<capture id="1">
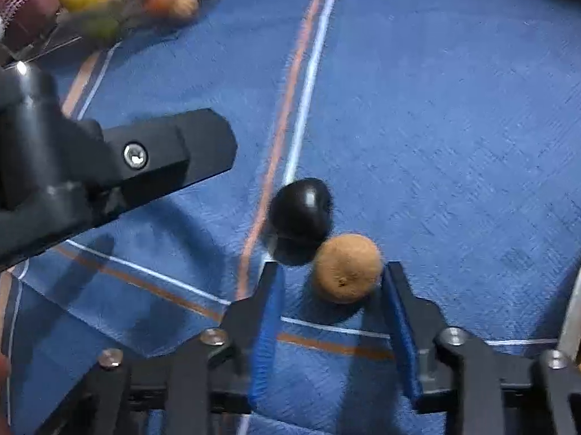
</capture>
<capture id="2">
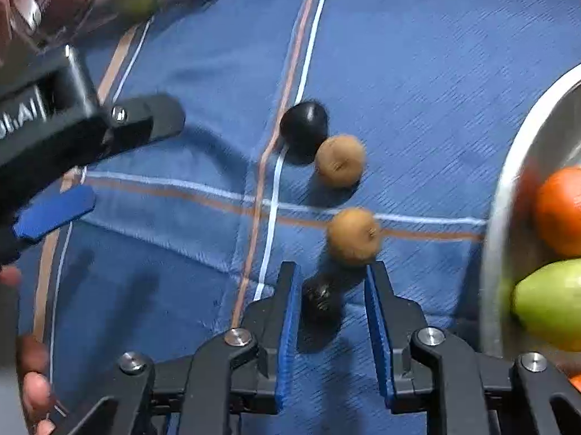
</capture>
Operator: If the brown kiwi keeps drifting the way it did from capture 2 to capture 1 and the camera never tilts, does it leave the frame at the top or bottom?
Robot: Bottom
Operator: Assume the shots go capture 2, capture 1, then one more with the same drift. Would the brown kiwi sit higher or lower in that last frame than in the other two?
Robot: Lower
